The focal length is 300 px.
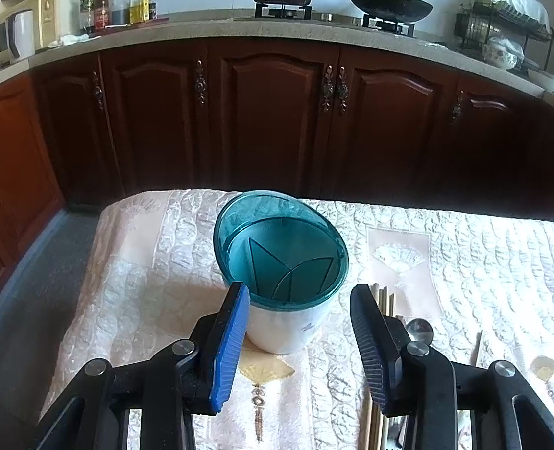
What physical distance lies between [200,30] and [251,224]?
2.432 feet

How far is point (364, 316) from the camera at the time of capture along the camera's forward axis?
98 millimetres

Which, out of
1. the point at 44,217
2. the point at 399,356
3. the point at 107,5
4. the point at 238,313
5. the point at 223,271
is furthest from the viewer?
the point at 44,217

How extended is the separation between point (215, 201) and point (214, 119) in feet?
2.00

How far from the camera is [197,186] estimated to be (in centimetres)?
111.9

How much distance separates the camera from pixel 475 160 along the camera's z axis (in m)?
0.94

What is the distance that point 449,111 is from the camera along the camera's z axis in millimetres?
841

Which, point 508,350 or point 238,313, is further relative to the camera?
point 508,350

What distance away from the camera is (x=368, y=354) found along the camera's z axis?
88mm

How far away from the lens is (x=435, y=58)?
72.5cm

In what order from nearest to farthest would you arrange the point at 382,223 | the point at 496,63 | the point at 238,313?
the point at 238,313 < the point at 382,223 < the point at 496,63

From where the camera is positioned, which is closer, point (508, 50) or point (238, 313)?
point (238, 313)

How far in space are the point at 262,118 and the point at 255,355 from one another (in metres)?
0.79

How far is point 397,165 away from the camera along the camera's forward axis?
3.274 ft

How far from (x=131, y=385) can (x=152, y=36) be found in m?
0.98

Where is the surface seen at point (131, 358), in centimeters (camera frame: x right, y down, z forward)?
(-16.6, 14.9, 28.8)

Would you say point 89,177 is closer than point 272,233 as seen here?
No

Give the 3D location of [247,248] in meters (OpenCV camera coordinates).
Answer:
(-0.030, 0.024, 0.306)

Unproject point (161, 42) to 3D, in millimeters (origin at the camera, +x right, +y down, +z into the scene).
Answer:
(-371, -563, 770)

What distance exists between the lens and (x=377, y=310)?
100 mm

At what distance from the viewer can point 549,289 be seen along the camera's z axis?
1.170 feet

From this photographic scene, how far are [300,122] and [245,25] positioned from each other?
360 millimetres

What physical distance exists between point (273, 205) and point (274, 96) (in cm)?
68.4
